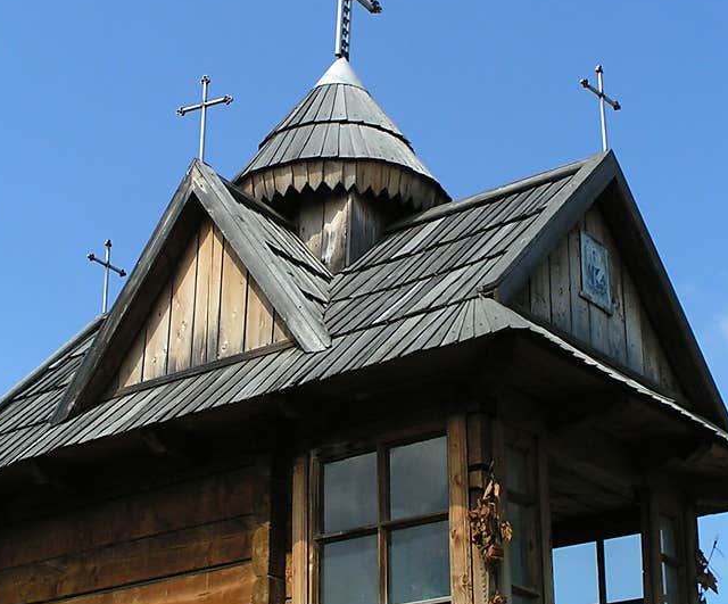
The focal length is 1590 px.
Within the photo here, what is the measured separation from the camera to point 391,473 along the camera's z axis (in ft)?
39.2

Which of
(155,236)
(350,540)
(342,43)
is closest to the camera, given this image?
(350,540)

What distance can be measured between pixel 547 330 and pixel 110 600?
429 cm

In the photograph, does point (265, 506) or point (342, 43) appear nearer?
point (265, 506)

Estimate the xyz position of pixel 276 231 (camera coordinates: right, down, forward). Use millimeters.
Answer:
(-812, -658, 14792)

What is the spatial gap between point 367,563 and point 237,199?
4.19m

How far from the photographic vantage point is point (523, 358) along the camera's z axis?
458 inches

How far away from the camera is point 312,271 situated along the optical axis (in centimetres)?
1439

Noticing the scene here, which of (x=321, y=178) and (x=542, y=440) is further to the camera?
(x=321, y=178)

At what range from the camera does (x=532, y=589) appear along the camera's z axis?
38.5ft

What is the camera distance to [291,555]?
12196 millimetres

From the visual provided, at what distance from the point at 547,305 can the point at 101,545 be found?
4.31 meters

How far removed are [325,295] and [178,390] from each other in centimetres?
163

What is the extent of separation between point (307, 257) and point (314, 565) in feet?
11.8

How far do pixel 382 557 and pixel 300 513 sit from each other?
0.87 metres

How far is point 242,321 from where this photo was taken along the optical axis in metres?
13.4

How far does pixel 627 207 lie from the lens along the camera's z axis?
1416 cm

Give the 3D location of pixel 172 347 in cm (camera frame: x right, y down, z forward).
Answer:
(-168, 40, 1390)

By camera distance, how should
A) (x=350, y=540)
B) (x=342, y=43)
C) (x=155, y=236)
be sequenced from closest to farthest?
(x=350, y=540) → (x=155, y=236) → (x=342, y=43)

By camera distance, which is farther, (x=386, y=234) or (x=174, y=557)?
(x=386, y=234)

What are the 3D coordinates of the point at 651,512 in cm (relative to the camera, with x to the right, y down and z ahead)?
(248, 182, 1379)

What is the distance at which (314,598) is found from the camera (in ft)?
39.1

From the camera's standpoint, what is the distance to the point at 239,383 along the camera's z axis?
12.6 meters
